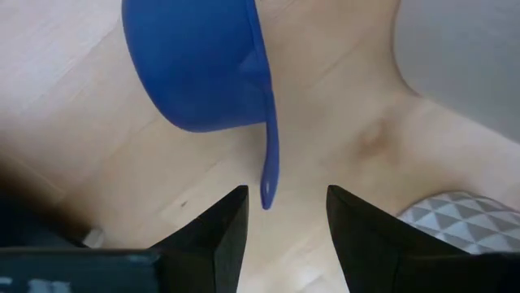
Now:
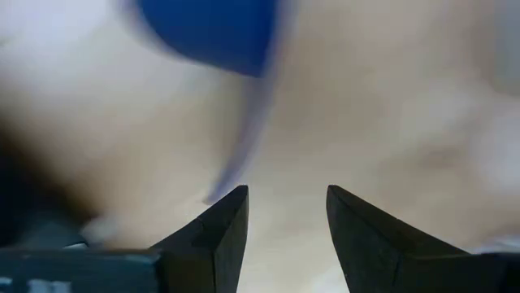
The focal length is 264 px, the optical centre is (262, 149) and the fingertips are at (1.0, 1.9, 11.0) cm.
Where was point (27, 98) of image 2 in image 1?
[21, 145]
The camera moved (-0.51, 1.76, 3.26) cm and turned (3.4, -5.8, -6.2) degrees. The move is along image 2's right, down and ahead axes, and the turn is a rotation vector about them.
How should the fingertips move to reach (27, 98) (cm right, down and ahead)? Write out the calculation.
Same point in image 1: (21, 145)
Lens distortion: small
Corrected for the turn = (21, 145) rotated by (-3.4, 5.8, 6.2) degrees = (67, 138)
Shift in x = 67 - 27 = 40 px
Pixels from centre = 67 - 262 = -195 px
Depth = (focal length × move right - pixels from centre × move ahead) / shift = (264 × (-0.51) - (-195) × 3.26) / 40 = (-134.64 - (-635.7)) / 40 = 501.06 / 40 = 12.5 cm
Right of the camera ≈ -11.3 cm
Down from the camera ≈ -2.5 cm
From the fingertips = (right, down, depth) - fingertips = (-11.3, -2.5, 12.5) - (1.0, 1.9, 11.0) = (-12.3, -4.4, 1.5) cm
Between the fingers? no
